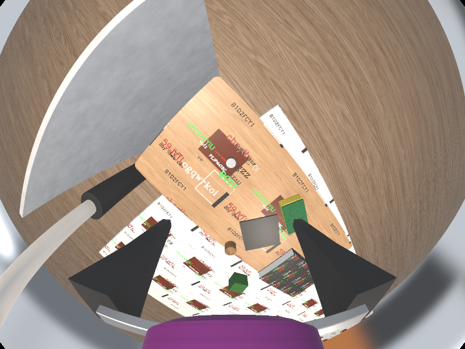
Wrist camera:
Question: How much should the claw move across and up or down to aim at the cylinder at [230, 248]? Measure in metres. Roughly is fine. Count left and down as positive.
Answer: +0.00, +0.22

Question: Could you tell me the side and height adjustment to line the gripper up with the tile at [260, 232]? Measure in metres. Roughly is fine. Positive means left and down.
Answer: -0.07, +0.19

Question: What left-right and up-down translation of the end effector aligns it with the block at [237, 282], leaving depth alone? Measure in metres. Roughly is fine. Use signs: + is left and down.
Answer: -0.02, +0.35

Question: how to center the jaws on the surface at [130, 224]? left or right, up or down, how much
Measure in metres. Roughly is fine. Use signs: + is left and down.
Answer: +0.29, +0.18

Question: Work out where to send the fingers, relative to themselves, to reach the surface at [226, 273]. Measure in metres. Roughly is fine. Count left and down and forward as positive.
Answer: +0.02, +0.36, +0.26

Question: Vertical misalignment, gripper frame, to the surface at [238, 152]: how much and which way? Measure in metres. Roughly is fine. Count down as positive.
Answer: -0.02

